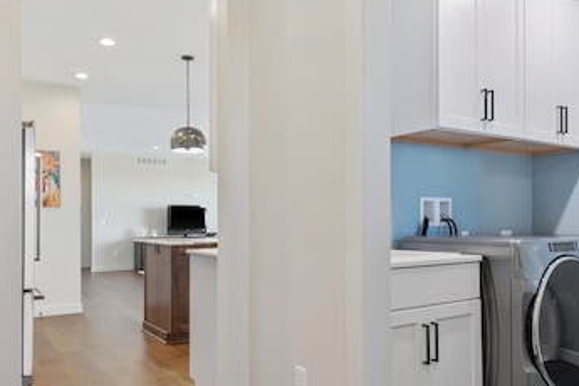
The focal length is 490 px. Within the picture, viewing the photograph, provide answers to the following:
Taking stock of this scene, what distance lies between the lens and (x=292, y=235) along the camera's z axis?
2.06m

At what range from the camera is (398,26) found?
2520 millimetres

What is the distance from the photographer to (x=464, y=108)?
8.35 feet

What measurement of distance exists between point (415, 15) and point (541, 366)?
67.9 inches

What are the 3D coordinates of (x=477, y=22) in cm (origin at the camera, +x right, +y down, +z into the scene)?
(95, -86, 265)

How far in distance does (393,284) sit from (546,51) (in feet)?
6.24

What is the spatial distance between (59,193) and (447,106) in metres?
4.51

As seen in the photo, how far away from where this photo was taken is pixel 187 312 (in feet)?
13.8

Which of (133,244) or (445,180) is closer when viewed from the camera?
(445,180)

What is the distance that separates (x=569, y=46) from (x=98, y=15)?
129 inches

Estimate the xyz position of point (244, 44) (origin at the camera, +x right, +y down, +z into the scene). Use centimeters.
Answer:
(-22, -70, 241)

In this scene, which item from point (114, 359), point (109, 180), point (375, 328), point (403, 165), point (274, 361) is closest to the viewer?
point (375, 328)

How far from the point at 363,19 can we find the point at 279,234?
0.91 meters

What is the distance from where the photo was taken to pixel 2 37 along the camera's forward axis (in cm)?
180

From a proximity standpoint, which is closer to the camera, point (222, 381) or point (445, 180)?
point (222, 381)

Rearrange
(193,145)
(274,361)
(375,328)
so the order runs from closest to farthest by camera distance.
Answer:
(375,328), (274,361), (193,145)

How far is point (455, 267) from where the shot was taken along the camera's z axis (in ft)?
7.17

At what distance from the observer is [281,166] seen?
2.15 metres

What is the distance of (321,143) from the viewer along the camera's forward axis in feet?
6.33

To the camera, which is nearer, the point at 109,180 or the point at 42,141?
the point at 42,141

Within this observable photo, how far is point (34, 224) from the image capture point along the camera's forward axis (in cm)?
326

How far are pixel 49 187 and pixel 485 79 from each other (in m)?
4.60

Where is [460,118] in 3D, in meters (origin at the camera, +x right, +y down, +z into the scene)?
(0.84, -0.36, 2.52)
